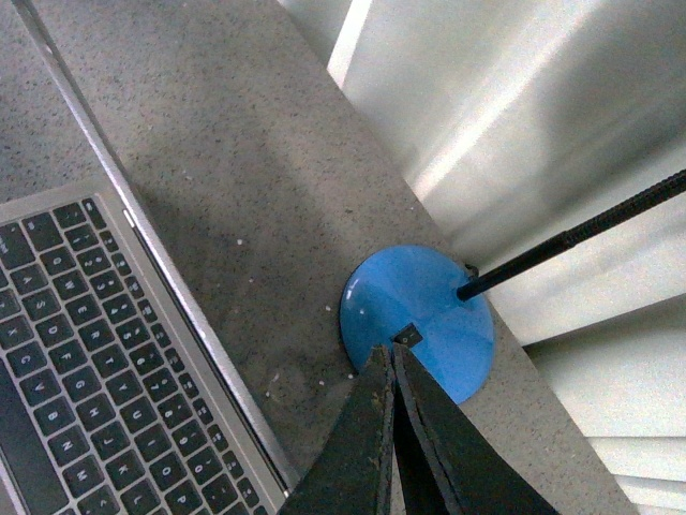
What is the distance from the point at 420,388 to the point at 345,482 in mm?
26

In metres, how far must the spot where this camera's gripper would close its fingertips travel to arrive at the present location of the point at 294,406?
0.216

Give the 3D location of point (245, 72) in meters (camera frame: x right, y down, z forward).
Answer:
(-0.093, -0.182, 0.406)

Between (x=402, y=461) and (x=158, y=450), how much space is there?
21.7 centimetres

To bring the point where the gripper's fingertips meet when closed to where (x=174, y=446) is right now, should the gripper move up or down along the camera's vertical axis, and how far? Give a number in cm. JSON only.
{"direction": "down", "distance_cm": 8.9}

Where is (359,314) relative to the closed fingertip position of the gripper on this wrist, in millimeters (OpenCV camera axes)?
(4, 17, 228)

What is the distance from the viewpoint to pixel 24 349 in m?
0.250

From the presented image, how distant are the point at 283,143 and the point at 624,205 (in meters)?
0.271

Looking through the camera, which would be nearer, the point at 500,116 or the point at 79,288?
the point at 79,288

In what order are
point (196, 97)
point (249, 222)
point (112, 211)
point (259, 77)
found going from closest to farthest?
point (112, 211) < point (249, 222) < point (196, 97) < point (259, 77)

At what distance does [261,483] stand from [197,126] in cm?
28.2

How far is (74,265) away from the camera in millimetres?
279

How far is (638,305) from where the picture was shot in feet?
0.956

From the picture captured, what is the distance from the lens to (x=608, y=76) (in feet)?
0.839

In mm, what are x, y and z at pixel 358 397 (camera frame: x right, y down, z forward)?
(3, 25, 79)

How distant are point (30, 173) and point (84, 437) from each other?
0.188 m

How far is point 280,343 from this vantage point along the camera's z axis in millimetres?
311

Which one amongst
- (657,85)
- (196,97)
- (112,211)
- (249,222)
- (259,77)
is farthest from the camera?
(259,77)

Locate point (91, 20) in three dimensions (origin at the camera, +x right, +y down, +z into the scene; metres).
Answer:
(-0.221, -0.212, 0.371)

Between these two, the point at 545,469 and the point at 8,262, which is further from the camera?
the point at 545,469

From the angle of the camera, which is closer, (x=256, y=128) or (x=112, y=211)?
(x=112, y=211)

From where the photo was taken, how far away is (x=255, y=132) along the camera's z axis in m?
0.381

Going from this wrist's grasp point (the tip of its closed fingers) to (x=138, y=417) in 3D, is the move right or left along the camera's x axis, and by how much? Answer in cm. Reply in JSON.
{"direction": "left", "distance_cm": 13.2}

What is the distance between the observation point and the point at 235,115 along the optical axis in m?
0.381

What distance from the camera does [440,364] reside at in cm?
32.6

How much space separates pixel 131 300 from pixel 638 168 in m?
0.354

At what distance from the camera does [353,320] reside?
1.074 ft
